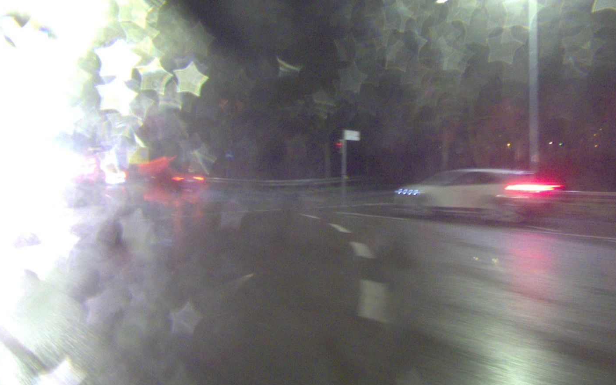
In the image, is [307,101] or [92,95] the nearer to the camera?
[92,95]

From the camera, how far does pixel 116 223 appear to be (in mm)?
12421

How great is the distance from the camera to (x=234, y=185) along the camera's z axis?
2916cm

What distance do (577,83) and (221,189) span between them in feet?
81.9

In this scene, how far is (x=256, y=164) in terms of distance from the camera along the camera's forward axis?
29.4 meters

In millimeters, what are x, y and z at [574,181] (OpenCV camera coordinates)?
(6610, -257, 10709)

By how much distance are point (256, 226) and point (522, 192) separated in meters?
6.91

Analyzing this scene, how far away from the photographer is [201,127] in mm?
44206

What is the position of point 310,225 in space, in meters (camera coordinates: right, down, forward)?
(0.07, 0.83, 11.41)

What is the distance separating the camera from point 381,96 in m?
28.3

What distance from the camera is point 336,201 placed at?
21398 mm

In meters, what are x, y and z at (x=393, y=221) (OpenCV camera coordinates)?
(2.42, 0.80, 12.43)

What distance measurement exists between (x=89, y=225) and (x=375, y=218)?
8.08m

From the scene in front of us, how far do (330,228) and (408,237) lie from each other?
2182mm

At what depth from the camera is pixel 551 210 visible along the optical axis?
10.7 meters

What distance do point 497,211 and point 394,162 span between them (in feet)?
76.5

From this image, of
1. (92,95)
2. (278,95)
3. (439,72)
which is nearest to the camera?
(92,95)

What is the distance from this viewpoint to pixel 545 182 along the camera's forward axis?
35.8 ft

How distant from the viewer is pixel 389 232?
33.0 ft

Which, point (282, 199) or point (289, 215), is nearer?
point (289, 215)

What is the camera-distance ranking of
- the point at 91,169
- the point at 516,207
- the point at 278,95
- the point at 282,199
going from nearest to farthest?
1. the point at 516,207
2. the point at 282,199
3. the point at 278,95
4. the point at 91,169

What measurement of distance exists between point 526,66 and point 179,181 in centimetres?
2203

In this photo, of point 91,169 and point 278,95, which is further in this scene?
point 91,169
